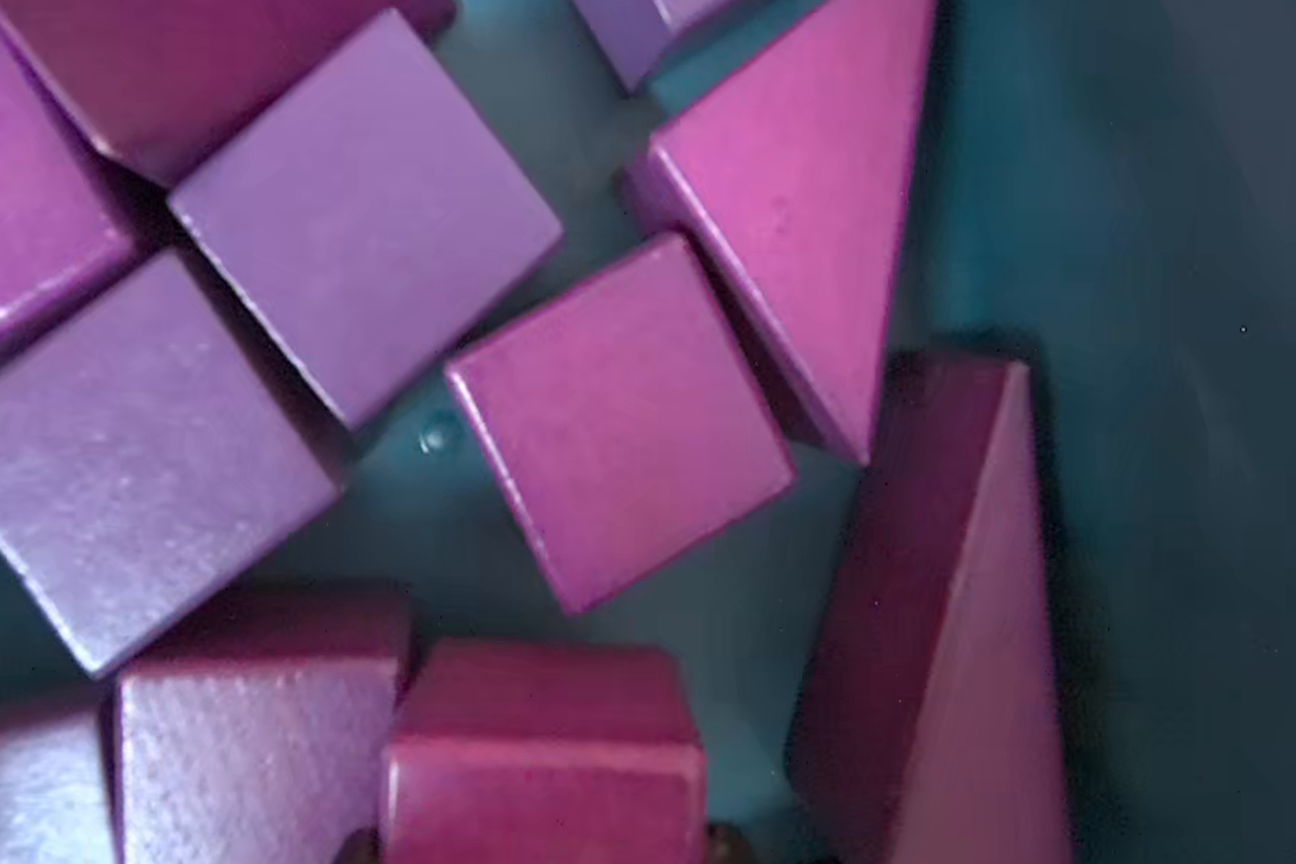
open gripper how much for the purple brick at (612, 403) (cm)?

2.9cm

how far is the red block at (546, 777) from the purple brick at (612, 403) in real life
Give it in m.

0.036m

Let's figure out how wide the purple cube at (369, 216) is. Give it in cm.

3.0cm

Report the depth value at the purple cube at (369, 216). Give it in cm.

9.9cm

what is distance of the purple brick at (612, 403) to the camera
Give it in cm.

10.1cm

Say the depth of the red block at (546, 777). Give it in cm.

8.4cm

